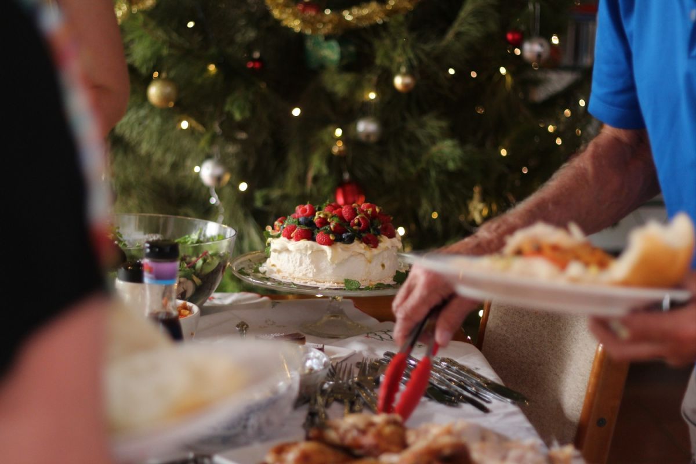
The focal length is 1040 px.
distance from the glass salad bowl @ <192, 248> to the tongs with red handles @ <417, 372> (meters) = 0.67
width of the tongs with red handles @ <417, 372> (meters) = 0.06
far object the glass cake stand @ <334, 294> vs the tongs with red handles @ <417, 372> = glass cake stand
